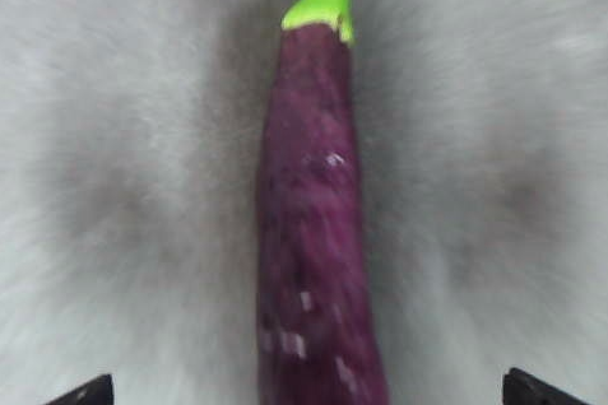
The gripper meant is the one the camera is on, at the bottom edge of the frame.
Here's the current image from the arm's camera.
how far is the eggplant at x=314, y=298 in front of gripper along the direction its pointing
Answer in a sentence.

The gripper's remaining advance to be level with the eggplant at x=314, y=298 is 45 mm.

